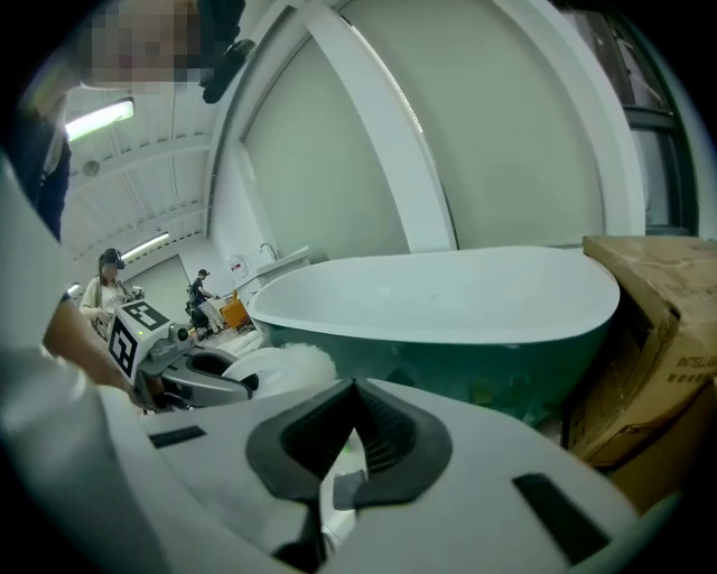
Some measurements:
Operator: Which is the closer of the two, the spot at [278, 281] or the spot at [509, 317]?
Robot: the spot at [509, 317]
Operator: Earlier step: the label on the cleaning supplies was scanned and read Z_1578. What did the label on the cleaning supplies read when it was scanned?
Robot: The label on the cleaning supplies read Z_1578.
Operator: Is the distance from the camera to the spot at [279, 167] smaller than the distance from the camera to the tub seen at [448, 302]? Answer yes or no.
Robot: no
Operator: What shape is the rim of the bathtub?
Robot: The rim of the bathtub is a long oval.
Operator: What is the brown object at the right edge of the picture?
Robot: A cardboard box
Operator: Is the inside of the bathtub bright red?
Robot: No, the inside of the bathtub is white.
